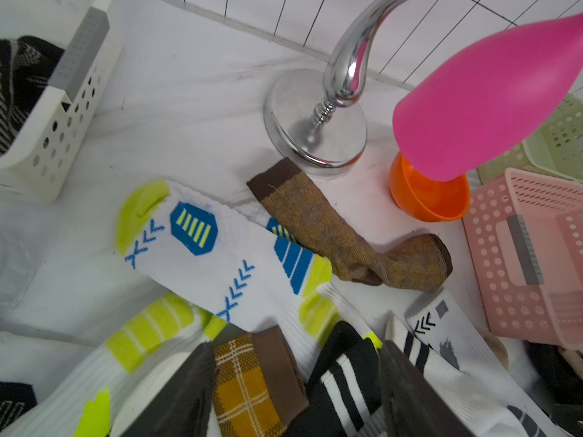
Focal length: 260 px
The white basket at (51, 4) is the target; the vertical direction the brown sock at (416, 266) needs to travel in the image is up.
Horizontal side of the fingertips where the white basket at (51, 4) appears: left
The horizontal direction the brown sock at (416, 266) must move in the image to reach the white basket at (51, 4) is left.
